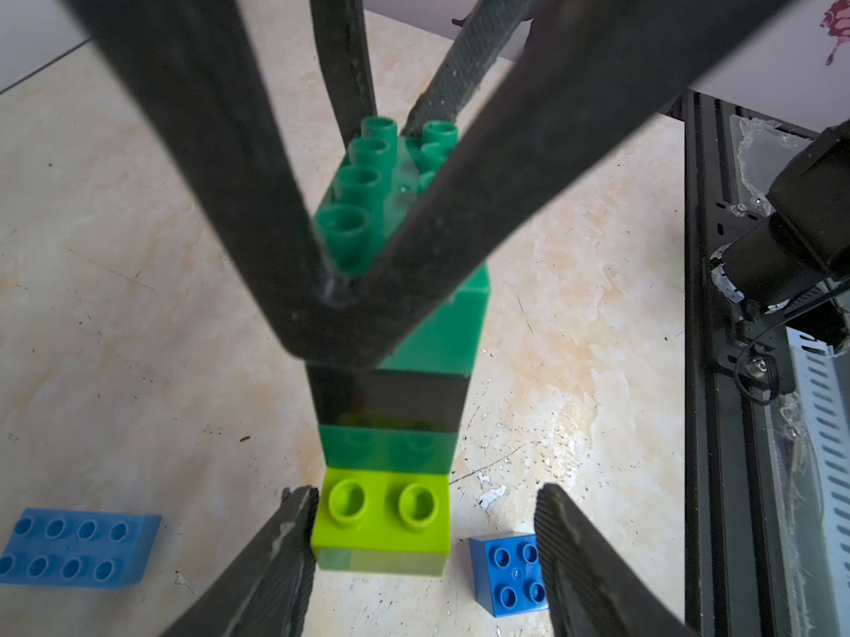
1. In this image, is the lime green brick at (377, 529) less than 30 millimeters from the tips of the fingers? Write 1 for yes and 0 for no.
1
